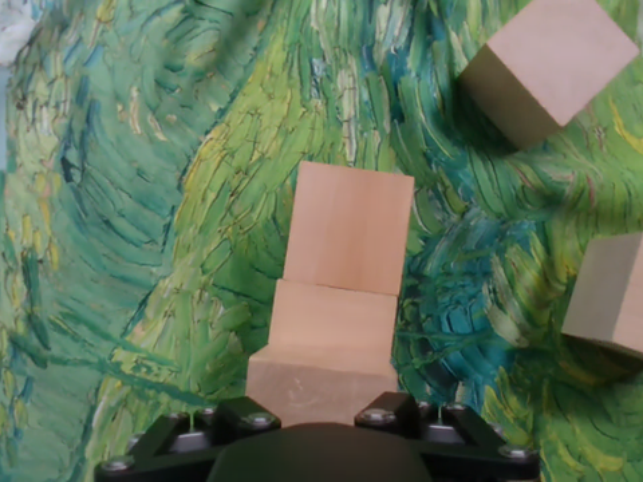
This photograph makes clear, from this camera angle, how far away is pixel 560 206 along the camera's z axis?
1.140 feet

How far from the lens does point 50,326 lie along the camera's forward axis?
341 millimetres

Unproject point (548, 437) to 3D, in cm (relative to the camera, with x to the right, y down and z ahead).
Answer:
(13.2, 11.4, 35.3)

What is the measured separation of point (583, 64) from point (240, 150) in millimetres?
189

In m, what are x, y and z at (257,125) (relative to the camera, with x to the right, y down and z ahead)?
(-0.037, -0.068, 0.355)

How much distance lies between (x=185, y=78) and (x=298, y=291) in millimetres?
147

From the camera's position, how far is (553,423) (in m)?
0.35

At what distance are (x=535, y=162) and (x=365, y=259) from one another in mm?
122

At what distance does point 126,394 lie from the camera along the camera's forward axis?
1.118 ft

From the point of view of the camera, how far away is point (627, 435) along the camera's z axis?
13.97 inches

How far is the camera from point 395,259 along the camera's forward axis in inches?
11.76

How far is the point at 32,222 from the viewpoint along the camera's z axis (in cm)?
34.5

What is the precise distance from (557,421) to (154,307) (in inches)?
9.51

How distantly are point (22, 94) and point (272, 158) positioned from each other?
0.15m

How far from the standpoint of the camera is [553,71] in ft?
0.99

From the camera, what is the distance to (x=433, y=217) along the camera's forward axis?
35.3 cm

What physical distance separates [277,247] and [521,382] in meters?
0.16

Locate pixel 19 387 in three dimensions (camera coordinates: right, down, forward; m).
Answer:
(-0.167, 0.081, 0.339)
